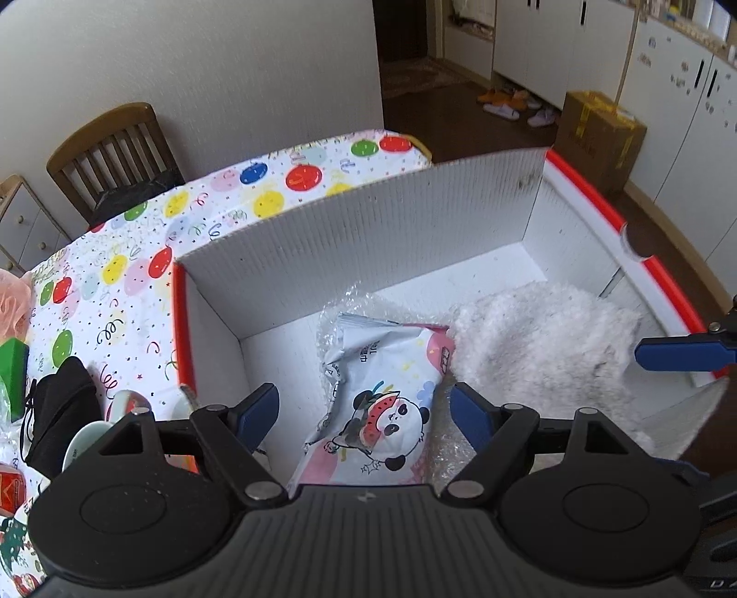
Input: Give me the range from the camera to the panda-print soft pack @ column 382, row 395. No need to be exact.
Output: Close to 8 inches.
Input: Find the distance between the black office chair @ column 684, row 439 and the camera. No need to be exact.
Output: I can't spot any black office chair.
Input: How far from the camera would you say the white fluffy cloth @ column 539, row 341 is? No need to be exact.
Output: The depth is 8 inches.
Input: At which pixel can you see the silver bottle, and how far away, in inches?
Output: There isn't a silver bottle in this view.
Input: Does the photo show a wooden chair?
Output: yes
